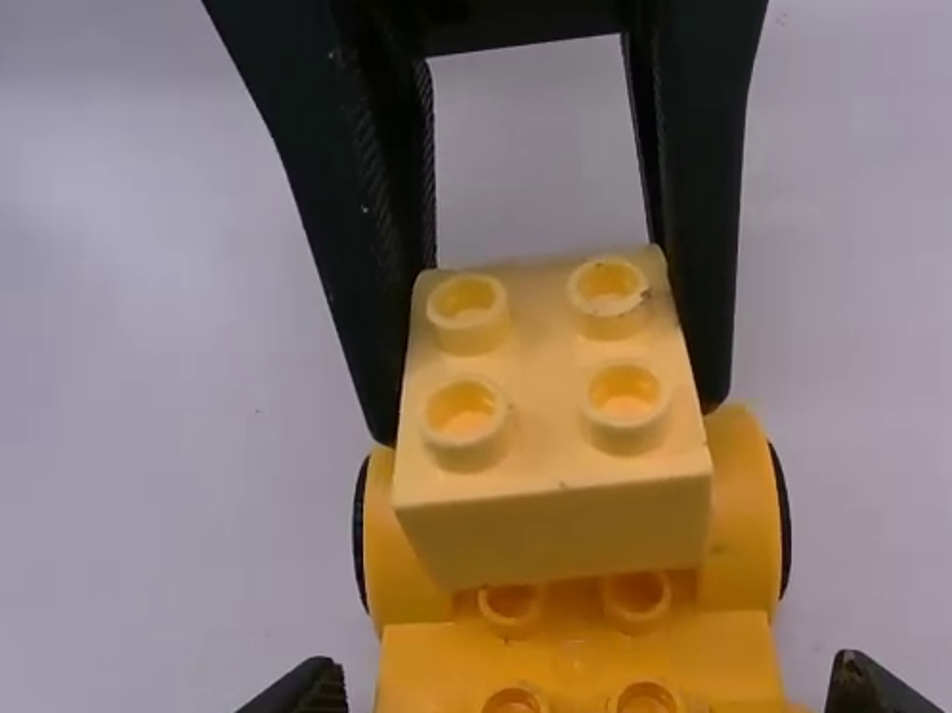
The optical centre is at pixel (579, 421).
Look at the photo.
Prompt: Using the camera's axis convention (x right, y up, z forward), give the vector in cm that goes from the gripper's fingertips to the black wheel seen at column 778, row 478.
Response: [2.8, 2.7, 1.2]

